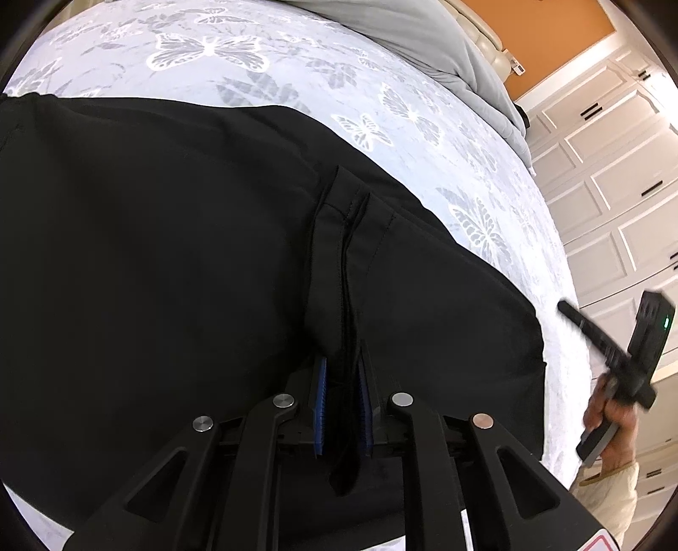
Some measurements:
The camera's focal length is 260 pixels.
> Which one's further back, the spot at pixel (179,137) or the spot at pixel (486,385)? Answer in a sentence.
The more distant is the spot at pixel (486,385).
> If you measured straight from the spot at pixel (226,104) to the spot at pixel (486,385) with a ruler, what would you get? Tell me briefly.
~31 cm
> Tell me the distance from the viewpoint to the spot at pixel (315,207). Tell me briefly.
Somewhere near 15 cm.
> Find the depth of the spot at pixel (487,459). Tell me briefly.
Roughly 5 cm.
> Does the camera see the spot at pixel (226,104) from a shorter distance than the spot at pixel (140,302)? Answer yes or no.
No.
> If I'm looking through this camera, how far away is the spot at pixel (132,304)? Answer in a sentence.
It's 9 cm away.
